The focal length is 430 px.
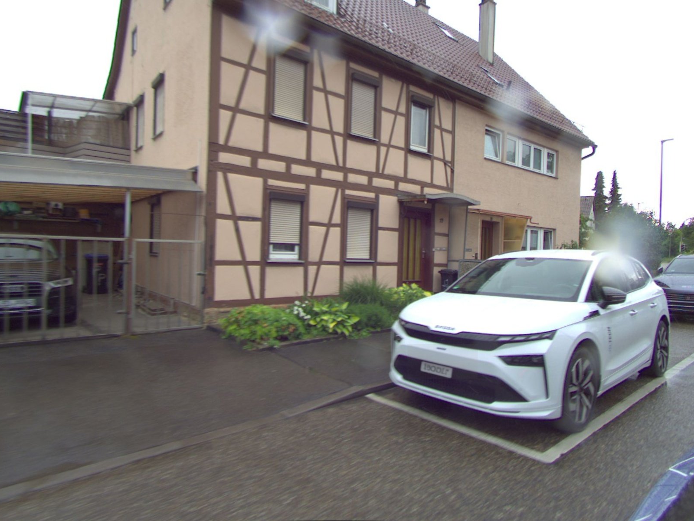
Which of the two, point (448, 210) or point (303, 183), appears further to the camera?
point (448, 210)

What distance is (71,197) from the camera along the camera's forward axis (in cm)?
1123

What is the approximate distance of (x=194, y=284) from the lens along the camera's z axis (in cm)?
797

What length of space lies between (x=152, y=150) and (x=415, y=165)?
21.5ft

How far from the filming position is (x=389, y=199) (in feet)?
34.3

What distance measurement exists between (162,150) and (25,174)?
394cm

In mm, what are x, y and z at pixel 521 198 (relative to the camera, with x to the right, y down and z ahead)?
(5694, -1955, 14214)

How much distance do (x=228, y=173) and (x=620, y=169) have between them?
245 feet

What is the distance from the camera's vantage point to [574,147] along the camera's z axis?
16.5m

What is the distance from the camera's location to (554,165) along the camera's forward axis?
15924mm

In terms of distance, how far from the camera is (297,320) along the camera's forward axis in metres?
6.75

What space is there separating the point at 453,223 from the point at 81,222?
10.6 metres

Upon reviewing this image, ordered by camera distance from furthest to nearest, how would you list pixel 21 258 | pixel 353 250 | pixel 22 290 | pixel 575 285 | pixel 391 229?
pixel 391 229
pixel 353 250
pixel 21 258
pixel 22 290
pixel 575 285

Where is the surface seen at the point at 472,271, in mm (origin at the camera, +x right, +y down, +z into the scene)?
(1590, 130, 5503)

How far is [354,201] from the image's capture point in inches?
380

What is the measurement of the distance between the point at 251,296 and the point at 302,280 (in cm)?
118

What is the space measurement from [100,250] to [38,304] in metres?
6.08

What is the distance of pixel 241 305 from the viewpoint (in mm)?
7165

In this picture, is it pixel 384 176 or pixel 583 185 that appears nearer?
pixel 384 176

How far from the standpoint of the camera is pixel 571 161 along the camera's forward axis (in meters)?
16.4

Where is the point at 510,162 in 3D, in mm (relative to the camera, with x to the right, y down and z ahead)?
(5170, -2987, 13714)

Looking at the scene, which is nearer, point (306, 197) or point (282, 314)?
point (282, 314)

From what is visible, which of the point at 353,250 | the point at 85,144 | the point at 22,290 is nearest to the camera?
the point at 22,290
